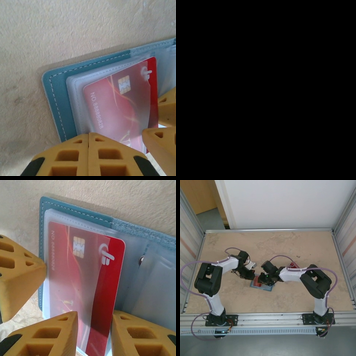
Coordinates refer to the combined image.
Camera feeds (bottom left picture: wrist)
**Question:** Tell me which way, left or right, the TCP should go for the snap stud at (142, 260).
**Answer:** right

